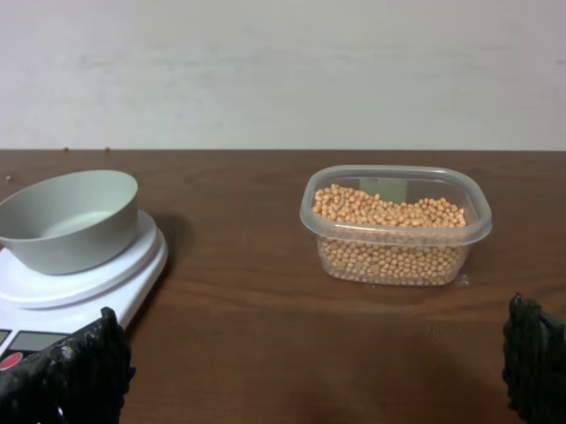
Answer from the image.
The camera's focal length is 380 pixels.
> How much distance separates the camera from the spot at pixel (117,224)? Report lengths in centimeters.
approximately 32.7 centimetres
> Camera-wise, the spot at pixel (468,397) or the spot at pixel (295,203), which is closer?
the spot at pixel (468,397)
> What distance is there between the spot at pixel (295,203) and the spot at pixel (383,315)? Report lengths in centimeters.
approximately 20.3 centimetres
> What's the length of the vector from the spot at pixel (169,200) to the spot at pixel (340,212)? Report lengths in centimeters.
approximately 26.1 centimetres
